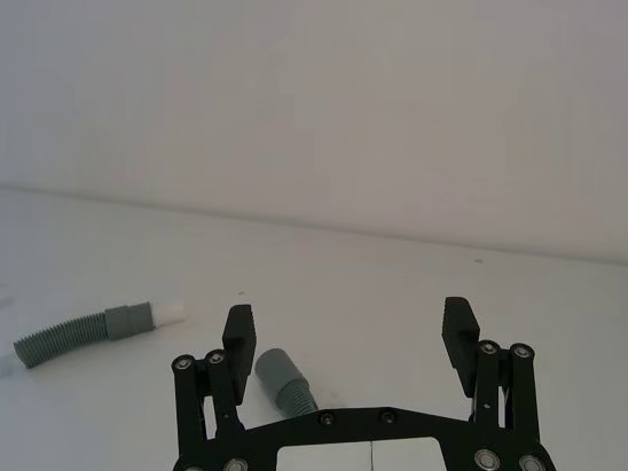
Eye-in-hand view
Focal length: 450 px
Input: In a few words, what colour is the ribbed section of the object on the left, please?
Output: Greyish green
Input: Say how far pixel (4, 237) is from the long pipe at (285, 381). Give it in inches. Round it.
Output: 18
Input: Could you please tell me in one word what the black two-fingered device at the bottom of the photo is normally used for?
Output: Gripping
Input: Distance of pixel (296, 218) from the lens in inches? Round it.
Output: 24
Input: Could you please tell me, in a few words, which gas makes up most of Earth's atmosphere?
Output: Nitrogen gas
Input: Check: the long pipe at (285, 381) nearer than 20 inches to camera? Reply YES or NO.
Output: YES.
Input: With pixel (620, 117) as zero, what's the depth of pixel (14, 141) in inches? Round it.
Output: 8
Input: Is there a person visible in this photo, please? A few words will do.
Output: No, nobody is visible.
